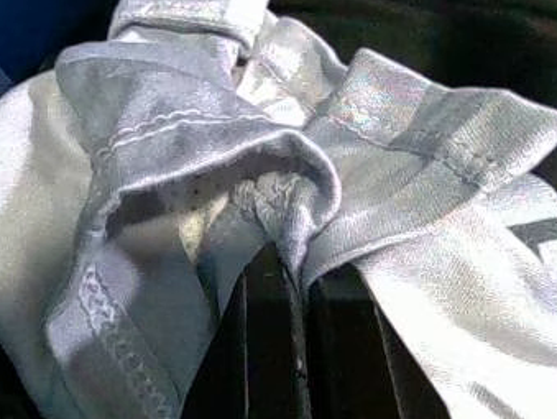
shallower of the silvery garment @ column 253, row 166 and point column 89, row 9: the silvery garment @ column 253, row 166
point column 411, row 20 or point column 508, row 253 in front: point column 508, row 253
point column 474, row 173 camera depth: 10.8 cm
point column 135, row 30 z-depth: 17.6 cm
